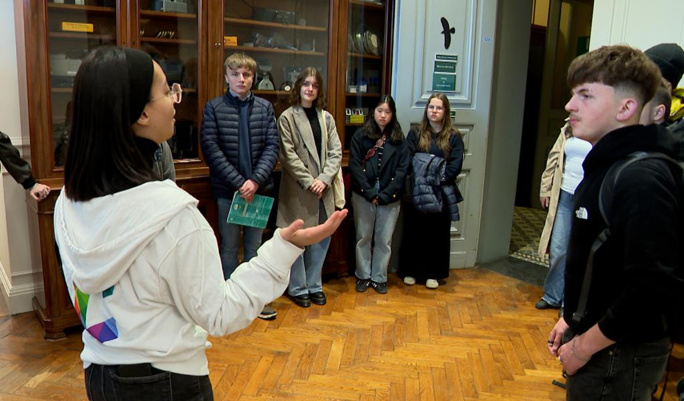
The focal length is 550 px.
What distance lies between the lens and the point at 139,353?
3.61ft

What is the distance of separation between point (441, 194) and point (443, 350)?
1277mm

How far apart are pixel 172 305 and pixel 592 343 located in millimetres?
953

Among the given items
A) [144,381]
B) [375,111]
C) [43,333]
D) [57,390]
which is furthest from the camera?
[375,111]

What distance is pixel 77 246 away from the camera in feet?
3.53

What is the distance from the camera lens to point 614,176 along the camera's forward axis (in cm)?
125

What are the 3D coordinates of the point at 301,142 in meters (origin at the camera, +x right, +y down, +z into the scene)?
(-0.27, -0.38, 3.64)

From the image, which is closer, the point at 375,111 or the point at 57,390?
the point at 57,390

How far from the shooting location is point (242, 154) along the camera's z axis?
337cm

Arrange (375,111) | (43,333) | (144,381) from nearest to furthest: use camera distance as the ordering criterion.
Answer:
(144,381)
(43,333)
(375,111)

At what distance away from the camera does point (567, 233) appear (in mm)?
3574

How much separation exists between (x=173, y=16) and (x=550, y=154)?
263cm

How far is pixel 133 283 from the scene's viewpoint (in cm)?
106

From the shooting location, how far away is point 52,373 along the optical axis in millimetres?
2705

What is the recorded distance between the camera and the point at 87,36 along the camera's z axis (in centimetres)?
327

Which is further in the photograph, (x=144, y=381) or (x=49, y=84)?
(x=49, y=84)

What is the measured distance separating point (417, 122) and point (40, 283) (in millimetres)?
2769

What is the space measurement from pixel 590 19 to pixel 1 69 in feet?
19.5

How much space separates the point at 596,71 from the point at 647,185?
309 millimetres

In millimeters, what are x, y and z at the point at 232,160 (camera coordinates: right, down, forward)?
(-670, -243, 3375)

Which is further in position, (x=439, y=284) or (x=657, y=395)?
(x=439, y=284)

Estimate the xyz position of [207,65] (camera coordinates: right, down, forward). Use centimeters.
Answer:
(-85, -86, 350)

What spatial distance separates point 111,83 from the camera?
1.02 meters
